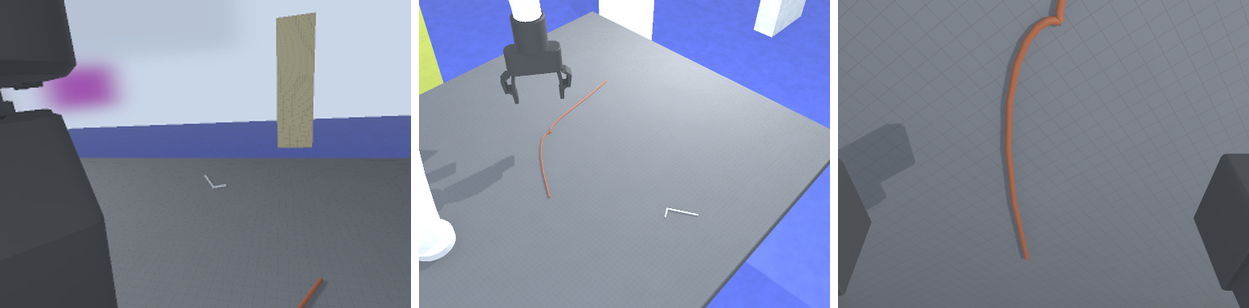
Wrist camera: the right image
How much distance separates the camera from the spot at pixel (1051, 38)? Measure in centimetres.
19.5
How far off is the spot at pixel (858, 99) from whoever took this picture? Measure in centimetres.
21.4
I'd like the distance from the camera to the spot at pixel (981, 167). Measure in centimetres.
25.5
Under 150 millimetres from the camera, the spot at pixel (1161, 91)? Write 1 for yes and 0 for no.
0
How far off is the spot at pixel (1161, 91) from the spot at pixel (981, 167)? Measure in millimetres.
123
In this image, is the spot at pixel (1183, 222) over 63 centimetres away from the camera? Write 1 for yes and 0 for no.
0
